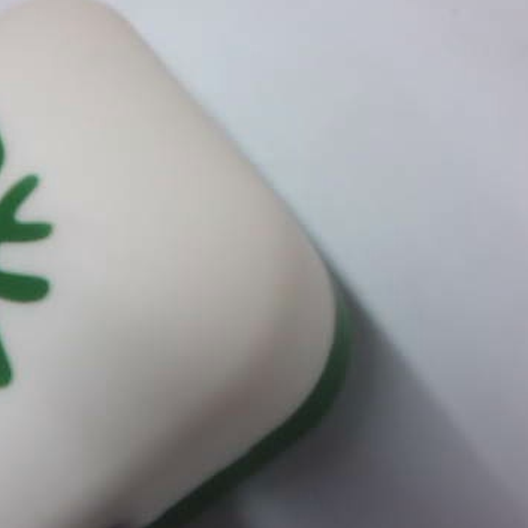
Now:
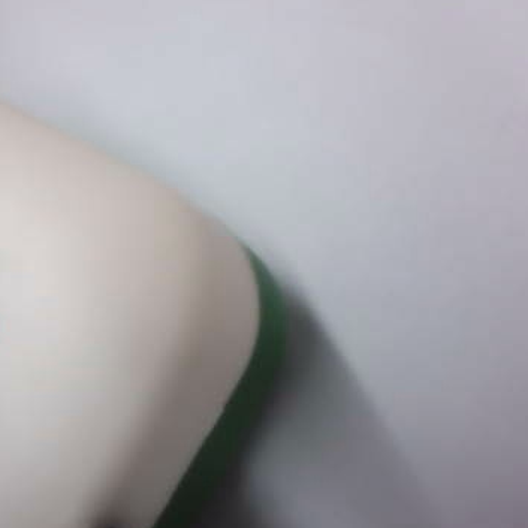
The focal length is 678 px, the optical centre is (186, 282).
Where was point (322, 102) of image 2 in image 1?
out of view
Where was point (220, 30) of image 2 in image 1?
out of view
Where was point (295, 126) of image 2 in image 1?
out of view
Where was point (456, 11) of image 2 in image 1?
out of view
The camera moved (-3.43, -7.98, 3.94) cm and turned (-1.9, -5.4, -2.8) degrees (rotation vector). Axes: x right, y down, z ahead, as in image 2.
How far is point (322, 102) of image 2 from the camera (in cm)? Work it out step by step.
Same point in image 1: out of view, so can't triangulate
Depth ≈ 15.4 cm
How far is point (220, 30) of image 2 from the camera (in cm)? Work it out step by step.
Same point in image 1: out of view, so can't triangulate
Depth ≈ 16.9 cm
